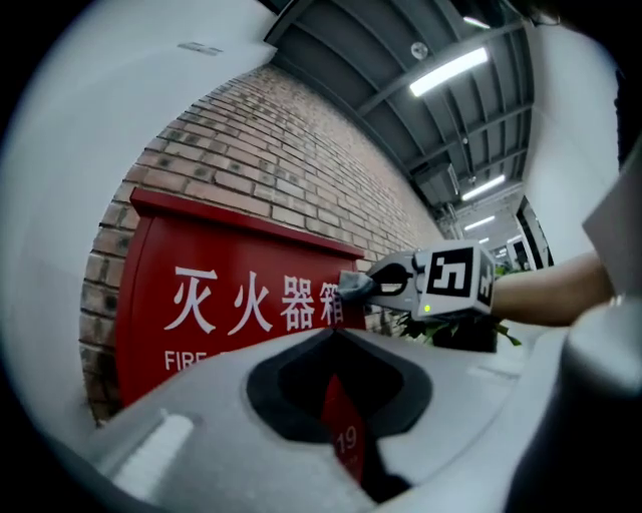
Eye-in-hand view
Which has the larger depth value, the spot at pixel x=409, y=262 or the spot at pixel x=260, y=144? Reply in plain English. -> Looks like the spot at pixel x=260, y=144.
Find the depth of the spot at pixel x=370, y=140. Reply in plain English. -> Depth: 1761 mm.
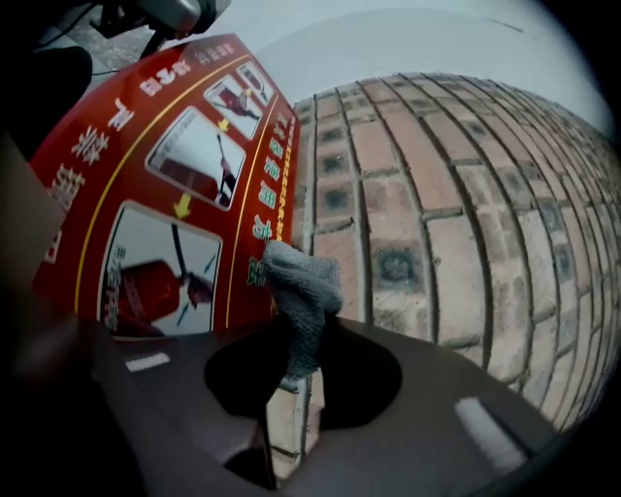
Which has the larger depth value, the spot at pixel x=345, y=305 or the spot at pixel x=179, y=164? Reply in plain English. -> Looks like the spot at pixel x=345, y=305.
Find the depth of the spot at pixel x=375, y=338. Reply in plain English. -> Depth: 60 mm.
